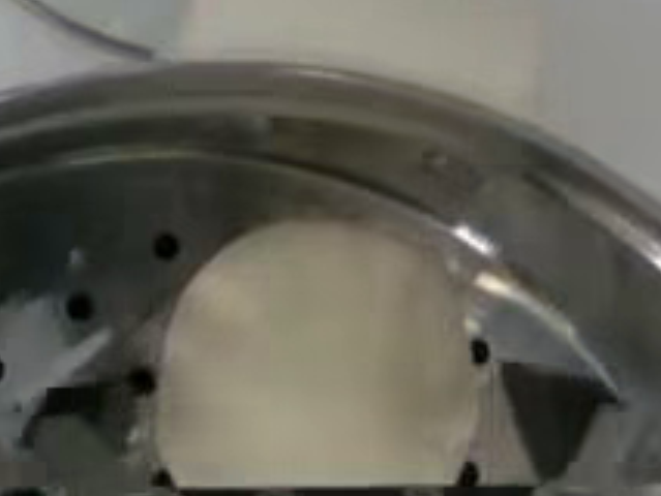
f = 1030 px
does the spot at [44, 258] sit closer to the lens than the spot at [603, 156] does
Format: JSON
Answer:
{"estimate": true}
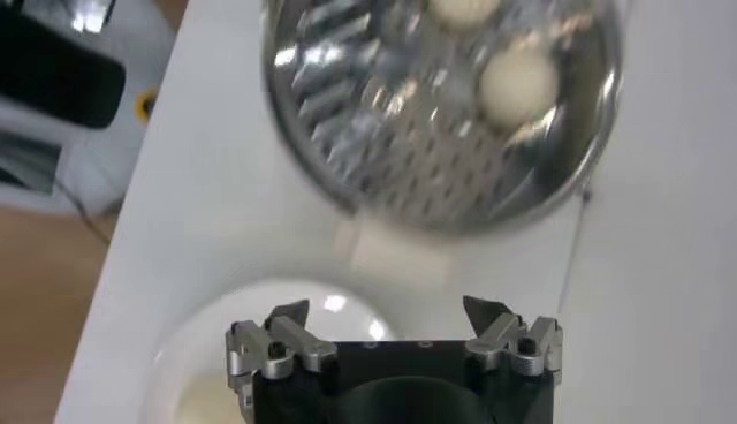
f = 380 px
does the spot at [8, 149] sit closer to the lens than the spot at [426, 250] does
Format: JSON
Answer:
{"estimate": false}
